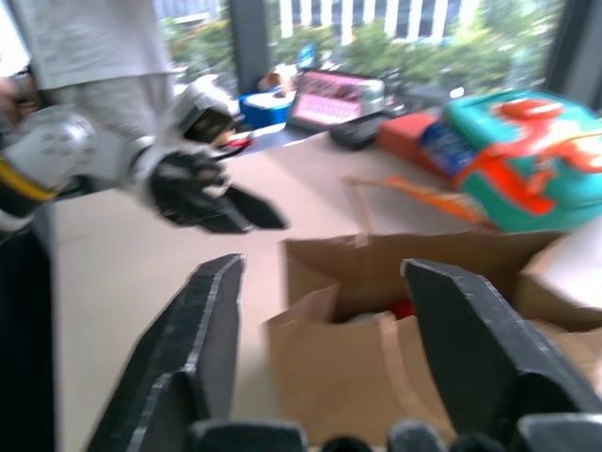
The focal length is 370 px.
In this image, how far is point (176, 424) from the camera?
0.062 m

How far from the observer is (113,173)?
1.123ft

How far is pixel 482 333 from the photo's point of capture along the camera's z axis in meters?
0.068

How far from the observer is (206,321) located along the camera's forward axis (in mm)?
67

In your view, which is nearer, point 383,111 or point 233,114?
point 233,114

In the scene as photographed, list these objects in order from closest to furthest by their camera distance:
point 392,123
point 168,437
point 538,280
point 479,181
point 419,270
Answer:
point 168,437, point 419,270, point 538,280, point 479,181, point 392,123

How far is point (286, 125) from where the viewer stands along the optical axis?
125.2 centimetres

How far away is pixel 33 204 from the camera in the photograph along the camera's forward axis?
328 mm

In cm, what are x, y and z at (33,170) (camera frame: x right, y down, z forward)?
(-22.8, -5.0, 31.6)

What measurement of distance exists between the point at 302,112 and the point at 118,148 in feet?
3.117

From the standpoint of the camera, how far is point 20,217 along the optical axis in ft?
1.077

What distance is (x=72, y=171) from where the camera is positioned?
33.6cm

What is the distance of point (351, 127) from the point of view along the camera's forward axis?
783 mm

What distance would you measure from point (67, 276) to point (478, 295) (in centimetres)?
52.6

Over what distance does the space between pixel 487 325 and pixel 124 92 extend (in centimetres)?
105.3

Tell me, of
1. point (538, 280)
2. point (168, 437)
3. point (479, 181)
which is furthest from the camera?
point (479, 181)

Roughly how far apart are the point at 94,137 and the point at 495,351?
1.204 feet

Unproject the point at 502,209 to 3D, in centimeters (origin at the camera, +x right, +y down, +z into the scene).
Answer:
(26.5, -2.5, 47.3)

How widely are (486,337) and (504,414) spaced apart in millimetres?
14

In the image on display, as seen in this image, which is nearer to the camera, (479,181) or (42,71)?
(479,181)

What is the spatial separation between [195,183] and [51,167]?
130 mm

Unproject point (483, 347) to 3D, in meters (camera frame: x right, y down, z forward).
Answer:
(0.034, 0.022, 0.068)

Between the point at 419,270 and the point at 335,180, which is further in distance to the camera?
the point at 335,180
